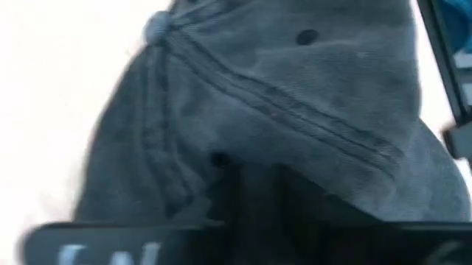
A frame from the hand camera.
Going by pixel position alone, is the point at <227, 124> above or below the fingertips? above
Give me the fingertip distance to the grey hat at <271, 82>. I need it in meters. 0.04 metres
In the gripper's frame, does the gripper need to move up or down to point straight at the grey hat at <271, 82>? up
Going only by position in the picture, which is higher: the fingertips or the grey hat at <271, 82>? the grey hat at <271, 82>
